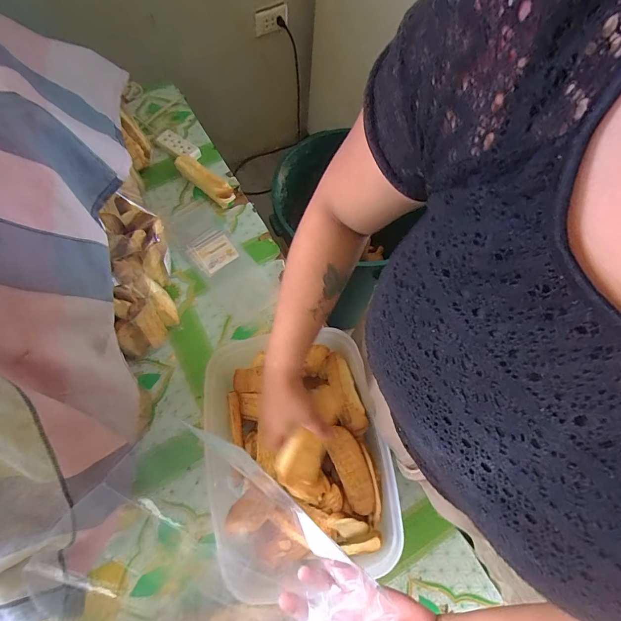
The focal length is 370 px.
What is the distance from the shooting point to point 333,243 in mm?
364

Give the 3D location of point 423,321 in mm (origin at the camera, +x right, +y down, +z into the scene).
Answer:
(64, 6, 208)

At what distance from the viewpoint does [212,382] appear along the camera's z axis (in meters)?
0.565

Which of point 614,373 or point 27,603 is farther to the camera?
point 27,603

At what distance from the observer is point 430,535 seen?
1.894 ft

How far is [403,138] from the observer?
22.8cm

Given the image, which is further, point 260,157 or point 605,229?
point 260,157

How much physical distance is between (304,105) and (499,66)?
5.454 ft

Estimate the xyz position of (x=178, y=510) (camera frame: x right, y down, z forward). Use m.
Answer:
(-0.210, 0.316, 0.581)

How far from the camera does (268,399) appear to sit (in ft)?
1.385

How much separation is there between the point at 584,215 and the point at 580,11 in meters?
0.074

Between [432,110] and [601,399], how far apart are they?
15.7 centimetres

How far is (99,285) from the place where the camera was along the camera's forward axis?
459 millimetres

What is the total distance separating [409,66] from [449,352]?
15.8 cm

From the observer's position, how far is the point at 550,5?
0.453 ft

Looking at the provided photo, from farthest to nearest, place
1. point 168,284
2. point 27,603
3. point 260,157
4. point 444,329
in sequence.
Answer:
point 260,157 > point 168,284 > point 27,603 > point 444,329

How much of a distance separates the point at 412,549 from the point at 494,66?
63.3 cm

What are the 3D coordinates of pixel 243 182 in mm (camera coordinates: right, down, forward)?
(-270, -517, 1476)

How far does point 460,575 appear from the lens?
0.556 metres

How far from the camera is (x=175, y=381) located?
0.664 metres

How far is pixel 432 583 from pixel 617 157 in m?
0.629

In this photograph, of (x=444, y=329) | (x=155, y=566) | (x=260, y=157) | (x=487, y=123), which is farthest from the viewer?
(x=260, y=157)
